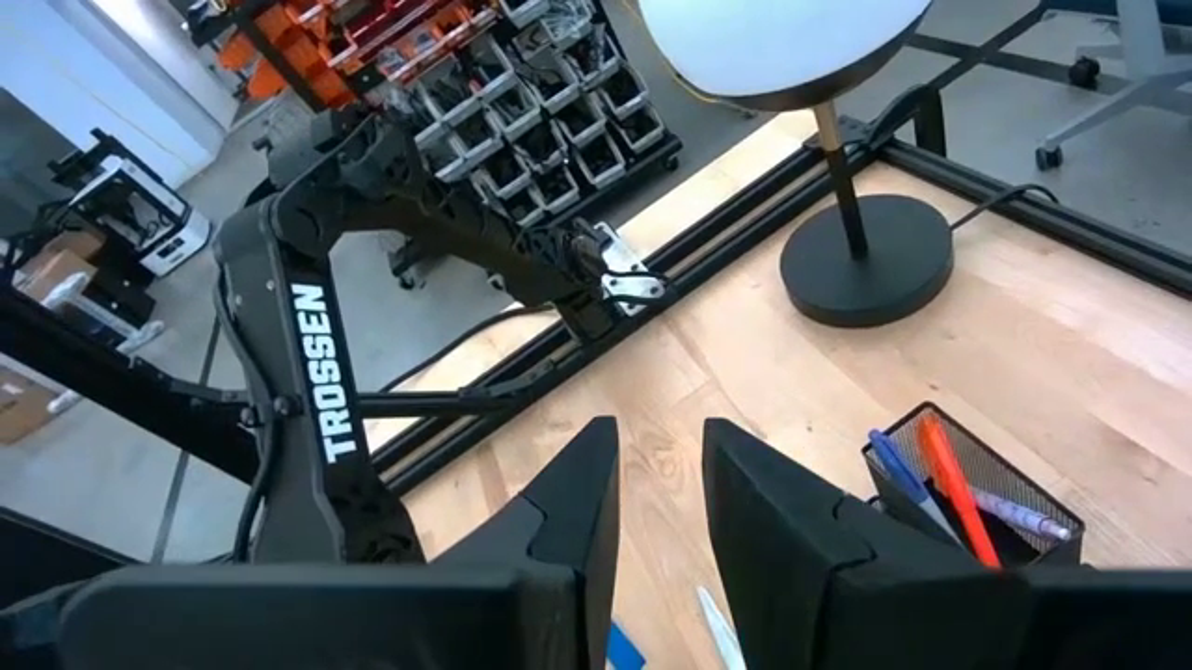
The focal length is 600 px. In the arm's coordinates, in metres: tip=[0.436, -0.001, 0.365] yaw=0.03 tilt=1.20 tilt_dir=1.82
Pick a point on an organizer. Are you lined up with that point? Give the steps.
Organizer: pixel (1025, 548)
Spot straight below the gripper: below the image
Gap right in the image ≈ 0.089 m
Gap up in the image ≈ 0.088 m
Image right, in the arm's axes = (cos(yaw), sin(yaw)) = (cos(0.03), sin(0.03)) = (1.000, 0.030)
Image up, in the arm's axes = (-sin(yaw), cos(yaw)) = (-0.030, 1.000)
Move = gap right · image right + gap up · image up = 0.089 · (1.000, 0.030) + 0.088 · (-0.030, 1.000) = (0.086, 0.091) m
New position = tip + move = (0.436, -0.001) + (0.086, 0.091) = (0.522, 0.090) m
Distance to move = √(0.086² + 0.091²) = 0.125 m
Lined up (within 0.02 m)? 0.125 ≥ 0.02, so no
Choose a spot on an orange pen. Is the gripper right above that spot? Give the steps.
Orange pen: pixel (934, 438)
Spot straight below the gripper: below the image
Gap right in the image ≈ 0.068 m
Gap up in the image ≈ 0.154 m
Image right, in the arm's axes = (cos(yaw), sin(yaw)) = (cos(0.03), sin(0.03)) = (1.000, 0.030)
Image up, in the arm's axes = (-sin(yaw), cos(yaw)) = (-0.030, 1.000)
Move = gap right · image right + gap up · image up = 0.068 · (1.000, 0.030) + 0.154 · (-0.030, 1.000) = (0.063, 0.156) m
New position = tip + move = (0.436, -0.001) + (0.063, 0.156) = (0.499, 0.155) m
Distance to move = √(0.063² + 0.156²) = 0.168 m
Lined up (within 0.02 m)? 0.168 ≥ 0.02, so no
